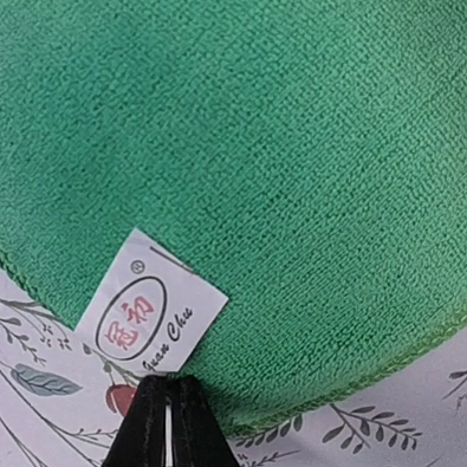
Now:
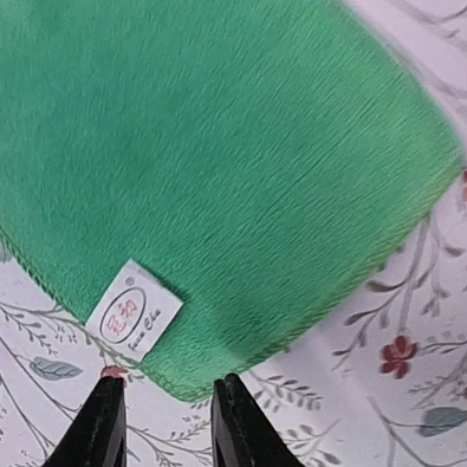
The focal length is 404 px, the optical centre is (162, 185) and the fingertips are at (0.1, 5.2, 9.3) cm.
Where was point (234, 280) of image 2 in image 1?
[315, 272]
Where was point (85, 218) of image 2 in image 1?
[65, 162]
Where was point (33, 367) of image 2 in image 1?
[16, 376]
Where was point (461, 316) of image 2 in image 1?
out of view
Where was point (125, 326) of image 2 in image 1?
[137, 337]
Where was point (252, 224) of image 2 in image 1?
[348, 177]
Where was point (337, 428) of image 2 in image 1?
out of view
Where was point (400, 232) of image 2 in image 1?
out of view
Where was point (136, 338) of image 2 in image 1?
[156, 354]
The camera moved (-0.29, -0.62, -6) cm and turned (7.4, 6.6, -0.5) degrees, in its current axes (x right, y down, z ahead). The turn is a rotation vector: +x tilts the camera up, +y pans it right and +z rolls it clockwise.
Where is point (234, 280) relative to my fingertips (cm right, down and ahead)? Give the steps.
In image 1: (315, 272)
Lens distortion: significant, but it mostly cancels in the depth
Without the rotation = (315, 272) rotated by (-7.4, -6.6, 0.5) degrees = (267, 325)
Parallax in y = 325 - 280 = 45 px
Pixels from centre = 325 - 185 = 140 px
Depth = (focal length * move down - pixels from centre * move ahead) / parallax = (404 * (-0.62) - 140 * (-6)) / 45 = (-250.48 - (-840)) / 45 = 589.52 / 45 = 13.1 cm
Right of the camera = (x - centre x) * depth / focal length = (234 - 162) * 13.1 / 404 = 2.3 cm
Down from the camera = (y - centre y) * depth / focal length = (280 - 185) * 13.1 / 404 = 3.1 cm
Offset = (right, down, depth) - fingertips = (2.3, 3.1, 13.1) - (0.1, 5.2, 9.3) = (2.2, -2.1, 3.8) cm
If I closed now, would that point be between the fingertips? no
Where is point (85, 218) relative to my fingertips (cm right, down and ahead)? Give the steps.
In image 1: (65, 162)
Lens distortion: small
Without the rotation = (65, 162) rotated by (-7.4, -6.6, 0.5) degrees = (14, 213)
Parallax in x = 14 - 85 = -71 px
Pixels from centre = 14 - 162 = -148 px
Depth = (focal length * move right - pixels from centre * move ahead) / parallax = (404 * (-0.29) - (-148) * (-6)) / (-71) = (-117.16 - 888) / (-71) = -1005.16 / (-71) = 14.2 cm
Right of the camera = (x - centre x) * depth / focal length = (85 - 162) * 14.2 / 404 = -2.7 cm
Down from the camera = (y - centre y) * depth / focal length = (218 - 185) * 14.2 / 404 = 1.2 cm
Offset = (right, down, depth) - fingertips = (-2.7, 1.2, 14.2) - (0.1, 5.2, 9.3) = (-2.8, -4.0, 4.9) cm
If I closed now, would that point be between the fingertips? no
